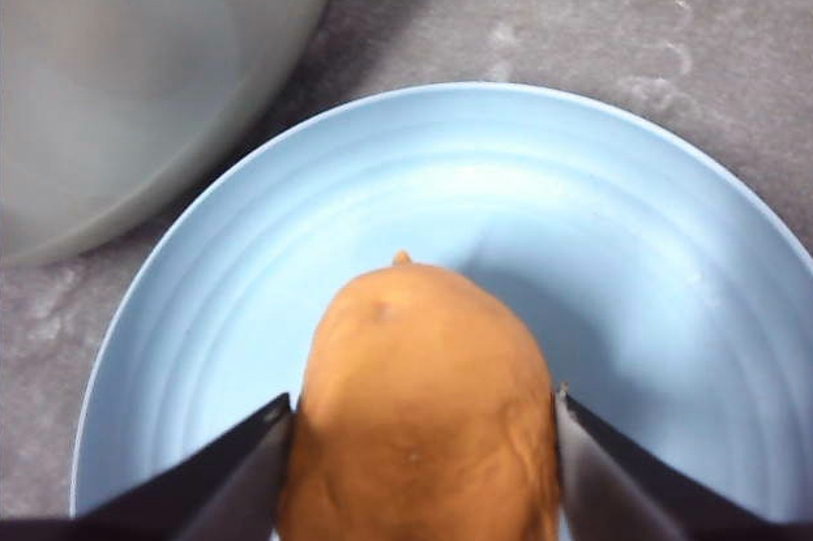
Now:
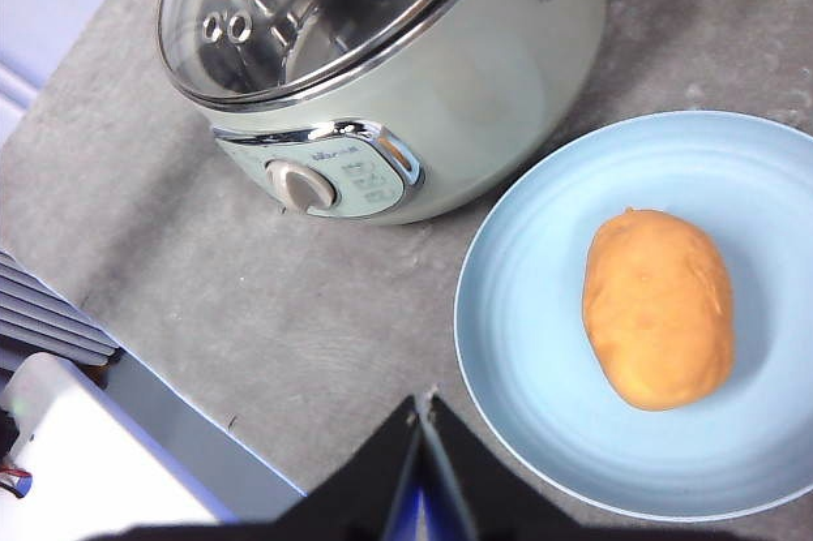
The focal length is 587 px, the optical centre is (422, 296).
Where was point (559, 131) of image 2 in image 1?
[287, 98]
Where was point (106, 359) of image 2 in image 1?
out of view
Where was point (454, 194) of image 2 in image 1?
[72, 232]
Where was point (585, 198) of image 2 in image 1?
[325, 231]
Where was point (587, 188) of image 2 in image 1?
[328, 213]
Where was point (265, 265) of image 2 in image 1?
out of view
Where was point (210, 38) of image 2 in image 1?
out of view
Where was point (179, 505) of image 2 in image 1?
out of view
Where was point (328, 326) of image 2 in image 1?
out of view
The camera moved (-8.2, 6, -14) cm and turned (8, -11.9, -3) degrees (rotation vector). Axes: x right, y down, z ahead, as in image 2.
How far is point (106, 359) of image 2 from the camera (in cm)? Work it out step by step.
In image 1: out of view, so can't triangulate
Estimated depth: about 155.7 cm
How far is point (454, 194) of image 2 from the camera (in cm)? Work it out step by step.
In image 1: (72, 232)
Lens distortion: small
Without the rotation = (72, 232) rotated by (-8, 11.9, 3) degrees = (224, 303)
Shift in x = 224 - 454 = -230 px
Pixels from centre = 224 - 422 = -198 px
Depth = (focal length * move right - pixels from centre * move ahead) / shift = (587 * (-8.2) - (-198) * (-14)) / (-230) = (-4813.4 - 2772) / (-230) = -7585.4 / (-230) = 33.0 cm
